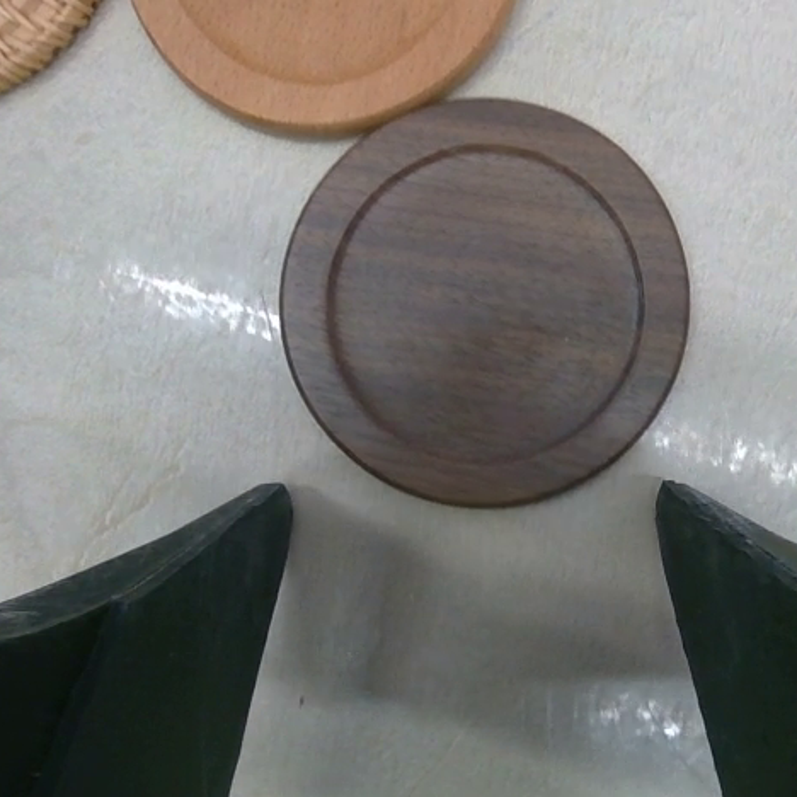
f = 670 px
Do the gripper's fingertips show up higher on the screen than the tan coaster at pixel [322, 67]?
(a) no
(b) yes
(a) no

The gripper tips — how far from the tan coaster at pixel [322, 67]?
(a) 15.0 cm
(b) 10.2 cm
(b) 10.2 cm

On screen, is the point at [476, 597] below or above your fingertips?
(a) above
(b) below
(b) below

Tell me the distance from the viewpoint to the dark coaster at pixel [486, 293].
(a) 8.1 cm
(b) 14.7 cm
(b) 14.7 cm

